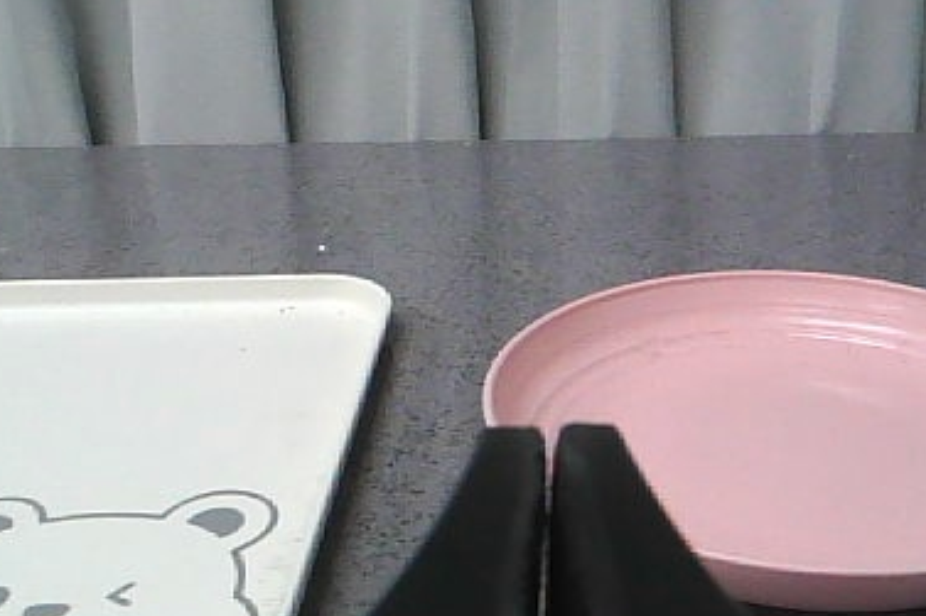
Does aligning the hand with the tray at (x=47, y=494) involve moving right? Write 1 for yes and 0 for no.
0
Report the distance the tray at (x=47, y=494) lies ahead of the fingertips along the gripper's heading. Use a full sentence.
Along the gripper's pointing direction, the tray at (x=47, y=494) lies ahead of the fingertips by 224mm.
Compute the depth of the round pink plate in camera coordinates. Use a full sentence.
From the look of it, the round pink plate is 391mm from the camera.
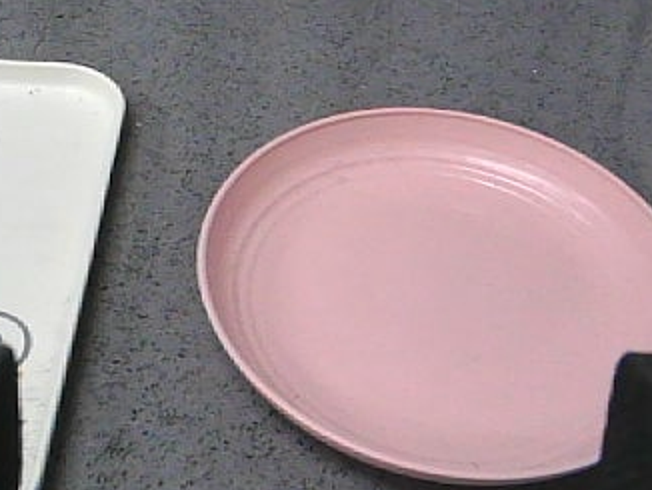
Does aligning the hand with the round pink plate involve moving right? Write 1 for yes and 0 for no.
1
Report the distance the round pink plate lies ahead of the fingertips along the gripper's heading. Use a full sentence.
Along the gripper's pointing direction, the round pink plate lies ahead of the fingertips by 266mm.
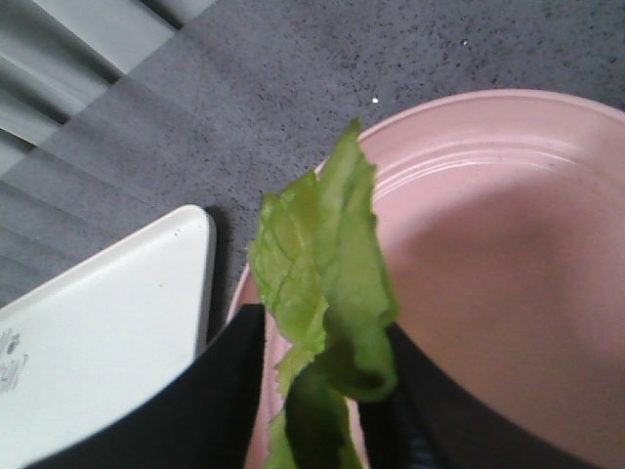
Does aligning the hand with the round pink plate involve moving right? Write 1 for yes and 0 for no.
1
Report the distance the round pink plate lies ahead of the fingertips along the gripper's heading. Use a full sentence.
Along the gripper's pointing direction, the round pink plate lies ahead of the fingertips by 78mm.
